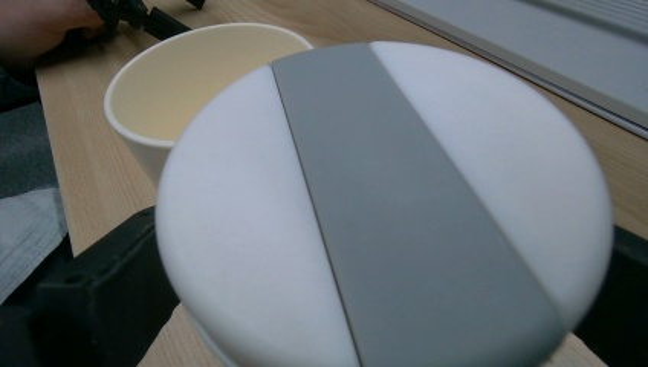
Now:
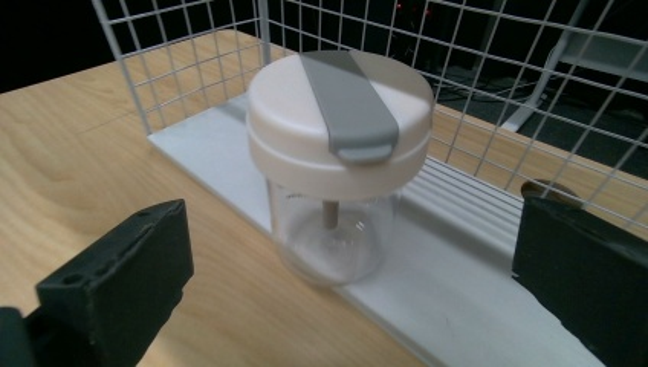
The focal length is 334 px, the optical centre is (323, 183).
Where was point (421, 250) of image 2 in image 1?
[618, 50]
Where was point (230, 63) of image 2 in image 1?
out of view
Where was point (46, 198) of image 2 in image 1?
[279, 16]
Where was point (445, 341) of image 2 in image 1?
[644, 99]
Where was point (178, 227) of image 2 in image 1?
on the gripper
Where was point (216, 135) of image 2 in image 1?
out of view
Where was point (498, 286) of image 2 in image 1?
out of view
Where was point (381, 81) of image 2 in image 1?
moved
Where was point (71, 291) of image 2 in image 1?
on the gripper
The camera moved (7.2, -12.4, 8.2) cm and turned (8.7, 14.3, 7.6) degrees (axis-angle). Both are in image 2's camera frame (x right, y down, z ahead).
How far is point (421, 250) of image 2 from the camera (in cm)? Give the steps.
Same point in image 1: (618, 50)
Lens distortion: small
Corrected for the turn = (618, 50) rotated by (-8.7, -14.3, -7.6) degrees = (473, 96)
Parallax in y = 96 - 250 = -154 px
Pixels from centre = 96 - 183 = -87 px
Depth = (focal length * move down - pixels from centre * move ahead) / parallax = (334 * (-12.4) - (-87) * 8.2) / (-154) = (-4141.6 - (-713.4)) / (-154) = -3428.2 / (-154) = 22.3 cm
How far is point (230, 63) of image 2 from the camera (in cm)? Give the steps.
Same point in image 1: out of view, so can't triangulate
Estimated depth: about 47.4 cm
